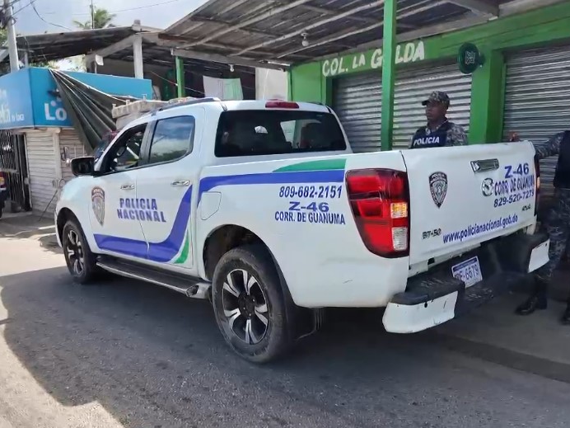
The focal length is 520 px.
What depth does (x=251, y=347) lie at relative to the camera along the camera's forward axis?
3.77 metres

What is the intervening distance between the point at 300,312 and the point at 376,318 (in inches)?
55.0

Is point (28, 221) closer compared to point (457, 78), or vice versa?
point (457, 78)

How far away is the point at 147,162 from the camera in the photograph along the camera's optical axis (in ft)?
15.8

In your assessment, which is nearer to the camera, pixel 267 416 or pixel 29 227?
pixel 267 416

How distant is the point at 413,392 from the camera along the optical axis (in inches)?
131

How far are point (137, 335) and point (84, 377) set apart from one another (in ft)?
2.65

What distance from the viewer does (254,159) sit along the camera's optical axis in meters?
4.41

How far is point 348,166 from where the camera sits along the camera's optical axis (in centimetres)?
290

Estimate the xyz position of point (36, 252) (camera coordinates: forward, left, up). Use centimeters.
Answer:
(866, 413, -64)

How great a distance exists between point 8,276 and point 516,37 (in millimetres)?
7190

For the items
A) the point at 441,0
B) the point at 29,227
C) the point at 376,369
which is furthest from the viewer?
the point at 29,227

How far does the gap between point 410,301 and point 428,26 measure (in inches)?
210

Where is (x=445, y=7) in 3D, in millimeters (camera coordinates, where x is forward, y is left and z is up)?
(6263, -1925, 2476)

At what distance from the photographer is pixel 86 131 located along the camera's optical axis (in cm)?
1187

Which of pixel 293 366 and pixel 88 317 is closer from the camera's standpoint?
pixel 293 366

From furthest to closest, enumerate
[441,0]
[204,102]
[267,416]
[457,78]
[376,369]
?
1. [457,78]
2. [441,0]
3. [204,102]
4. [376,369]
5. [267,416]

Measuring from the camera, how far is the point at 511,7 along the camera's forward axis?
244 inches

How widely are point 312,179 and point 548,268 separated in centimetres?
260

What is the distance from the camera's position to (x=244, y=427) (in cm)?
298

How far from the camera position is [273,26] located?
23.7ft

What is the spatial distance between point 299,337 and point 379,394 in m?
0.64

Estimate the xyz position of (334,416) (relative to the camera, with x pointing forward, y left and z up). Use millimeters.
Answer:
(3052, -292, -1187)
